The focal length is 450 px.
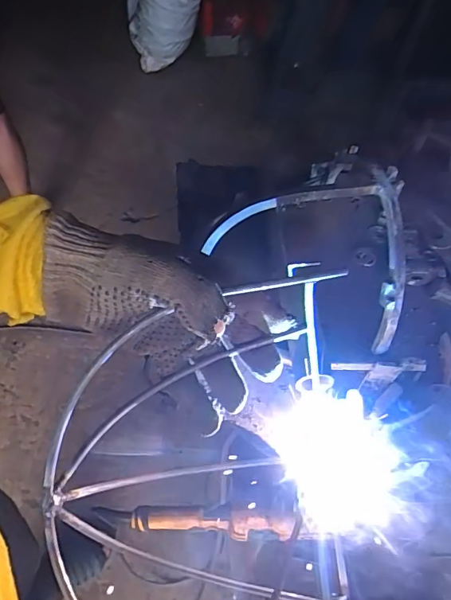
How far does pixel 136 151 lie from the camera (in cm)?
214.9

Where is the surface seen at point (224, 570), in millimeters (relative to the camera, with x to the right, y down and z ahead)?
(-3, 606, 1012)

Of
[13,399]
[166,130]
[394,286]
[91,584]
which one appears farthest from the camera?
[166,130]

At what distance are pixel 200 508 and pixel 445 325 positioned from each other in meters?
0.39

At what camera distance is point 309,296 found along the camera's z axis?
1.048ft

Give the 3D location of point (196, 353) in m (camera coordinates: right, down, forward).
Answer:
(-0.022, 0.040, 0.340)

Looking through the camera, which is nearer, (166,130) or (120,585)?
(120,585)

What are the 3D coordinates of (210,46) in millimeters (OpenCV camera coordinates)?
(-80, -1369, 2447)

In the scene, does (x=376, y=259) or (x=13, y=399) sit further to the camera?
(x=13, y=399)

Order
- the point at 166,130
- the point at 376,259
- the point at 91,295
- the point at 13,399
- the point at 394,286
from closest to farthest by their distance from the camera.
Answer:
the point at 91,295
the point at 394,286
the point at 376,259
the point at 13,399
the point at 166,130

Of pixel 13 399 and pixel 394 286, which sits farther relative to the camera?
pixel 13 399

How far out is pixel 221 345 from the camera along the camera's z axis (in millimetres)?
340

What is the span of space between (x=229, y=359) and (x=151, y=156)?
6.487 feet

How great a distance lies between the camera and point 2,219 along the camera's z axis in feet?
0.91

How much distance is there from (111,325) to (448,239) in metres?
0.46

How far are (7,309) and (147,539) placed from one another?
0.96 meters

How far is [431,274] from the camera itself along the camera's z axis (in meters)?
0.49

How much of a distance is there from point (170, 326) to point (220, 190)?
342 mm

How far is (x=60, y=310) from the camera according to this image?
301mm

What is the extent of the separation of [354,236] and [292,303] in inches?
9.67

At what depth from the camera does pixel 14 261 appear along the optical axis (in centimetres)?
27.7

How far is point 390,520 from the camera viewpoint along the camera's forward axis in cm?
53.2

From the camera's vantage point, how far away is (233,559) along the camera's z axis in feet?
3.38
